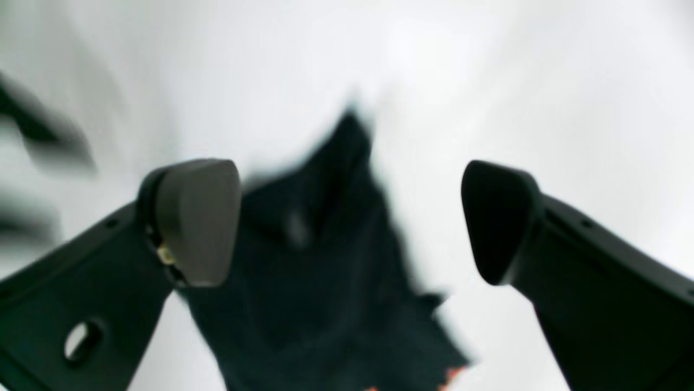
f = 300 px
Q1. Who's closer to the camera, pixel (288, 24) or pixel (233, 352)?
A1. Pixel (233, 352)

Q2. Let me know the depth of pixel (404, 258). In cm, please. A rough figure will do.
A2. 25 centimetres

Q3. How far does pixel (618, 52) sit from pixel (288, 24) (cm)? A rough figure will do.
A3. 32 centimetres

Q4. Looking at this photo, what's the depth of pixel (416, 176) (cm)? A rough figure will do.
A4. 27 centimetres

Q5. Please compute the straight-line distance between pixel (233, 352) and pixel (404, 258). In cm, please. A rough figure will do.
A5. 16 centimetres

